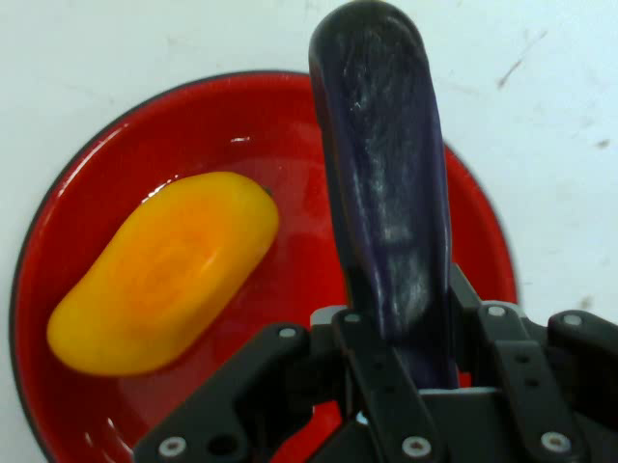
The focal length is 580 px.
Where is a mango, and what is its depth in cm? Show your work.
Position in the image: (187, 248)
Edges: (87, 372), (244, 177)
Apparent size = sqrt((244 - 87)**2 + (372 - 177)**2) = 250 px
True size ~ 11.1 cm
Depth = focal length * true size / apparent size = 580 * 11.1 / 250 = 25.8 cm
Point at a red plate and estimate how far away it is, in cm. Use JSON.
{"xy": [247, 124], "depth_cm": 30.9}
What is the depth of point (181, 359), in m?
0.287
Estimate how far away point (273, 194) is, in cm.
31.1
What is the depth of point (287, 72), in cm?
29.9
